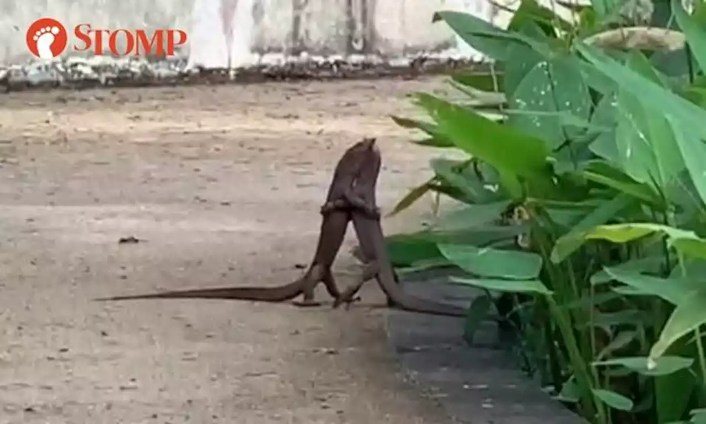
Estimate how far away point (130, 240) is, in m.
10.143
